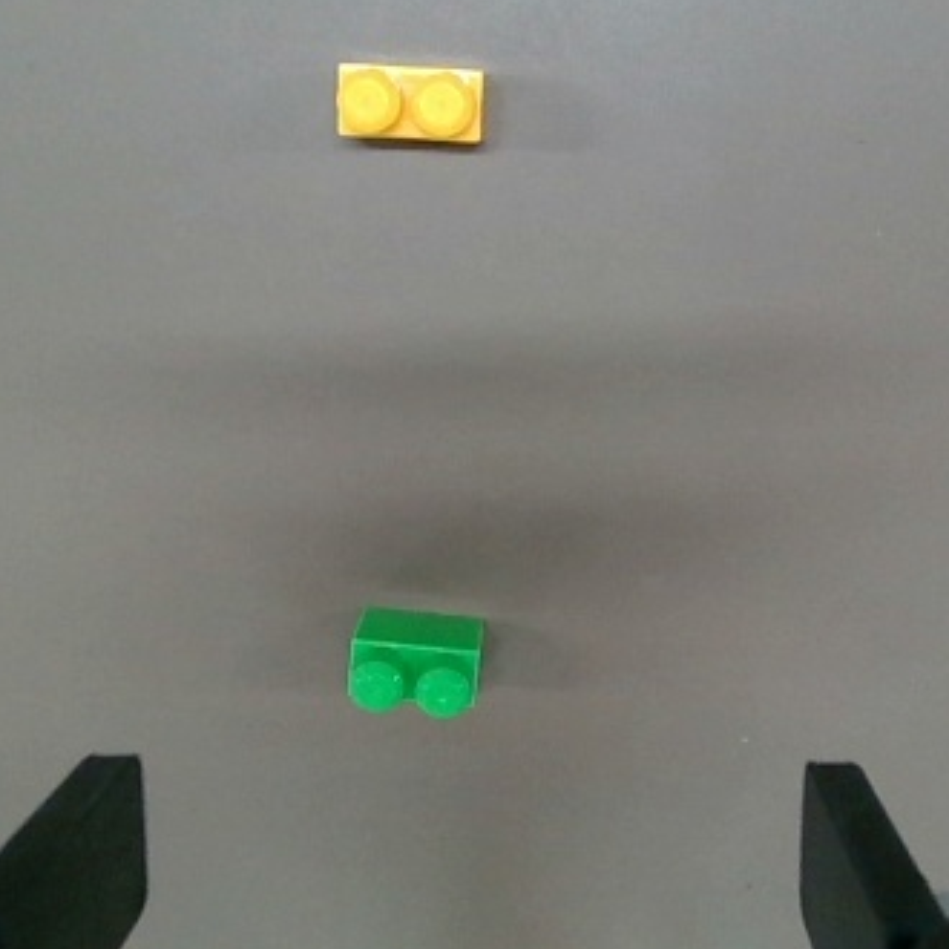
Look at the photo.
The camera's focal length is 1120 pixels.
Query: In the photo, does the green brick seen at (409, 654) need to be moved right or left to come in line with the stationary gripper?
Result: Right.
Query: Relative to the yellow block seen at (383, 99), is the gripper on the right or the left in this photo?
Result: Right.
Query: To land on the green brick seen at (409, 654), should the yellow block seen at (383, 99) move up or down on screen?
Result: Down.
